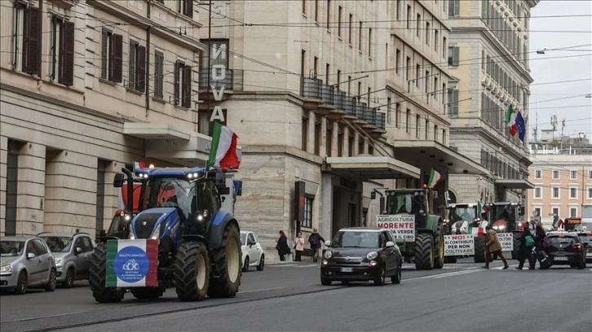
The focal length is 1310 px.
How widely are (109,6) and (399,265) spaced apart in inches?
598

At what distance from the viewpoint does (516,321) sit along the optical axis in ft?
70.6

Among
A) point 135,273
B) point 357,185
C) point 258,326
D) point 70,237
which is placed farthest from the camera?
point 357,185

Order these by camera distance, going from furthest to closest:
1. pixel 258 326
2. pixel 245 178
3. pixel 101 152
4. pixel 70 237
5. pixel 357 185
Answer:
1. pixel 357 185
2. pixel 245 178
3. pixel 101 152
4. pixel 70 237
5. pixel 258 326

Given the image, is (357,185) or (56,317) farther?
(357,185)

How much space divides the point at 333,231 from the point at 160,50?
25.1 meters

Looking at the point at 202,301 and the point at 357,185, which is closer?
the point at 202,301

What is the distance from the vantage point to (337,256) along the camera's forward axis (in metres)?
33.8

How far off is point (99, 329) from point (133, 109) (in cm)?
2921

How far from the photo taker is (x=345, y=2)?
7162 cm

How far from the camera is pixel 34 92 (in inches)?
1554

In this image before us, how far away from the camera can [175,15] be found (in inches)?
2008

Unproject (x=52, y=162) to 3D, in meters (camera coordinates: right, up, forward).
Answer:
(-7.80, 0.12, 41.84)

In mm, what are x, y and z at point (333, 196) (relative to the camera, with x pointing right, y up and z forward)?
(2102, -1695, 72375)

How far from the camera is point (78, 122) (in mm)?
42812

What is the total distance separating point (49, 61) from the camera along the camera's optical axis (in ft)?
134

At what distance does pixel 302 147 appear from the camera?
65312 millimetres

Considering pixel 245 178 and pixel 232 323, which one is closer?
pixel 232 323

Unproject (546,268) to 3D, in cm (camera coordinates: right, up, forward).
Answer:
(936, -385, 4875)

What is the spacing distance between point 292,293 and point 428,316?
793 centimetres

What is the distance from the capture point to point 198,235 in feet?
88.5

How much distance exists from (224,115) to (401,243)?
1883 cm

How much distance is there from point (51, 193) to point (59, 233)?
5574 millimetres
